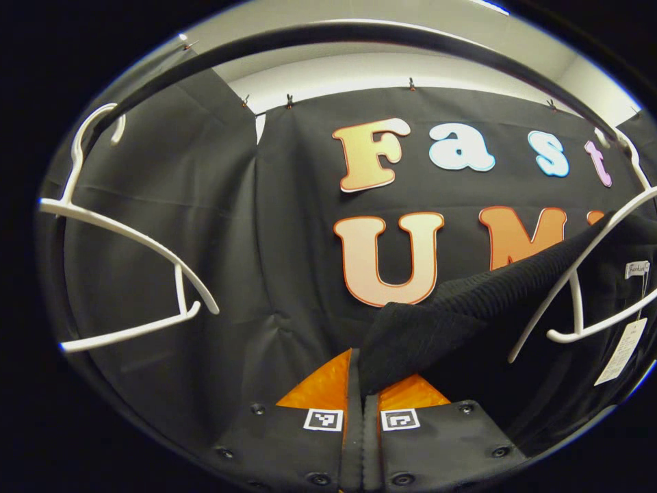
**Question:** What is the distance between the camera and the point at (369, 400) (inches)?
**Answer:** 3 in

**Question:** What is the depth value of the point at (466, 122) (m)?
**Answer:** 0.58 m

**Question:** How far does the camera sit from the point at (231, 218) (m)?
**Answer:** 0.65 m

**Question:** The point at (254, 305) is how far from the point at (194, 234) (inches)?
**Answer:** 12 in

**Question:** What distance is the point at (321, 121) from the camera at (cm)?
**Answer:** 79 cm

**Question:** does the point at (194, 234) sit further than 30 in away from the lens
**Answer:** no

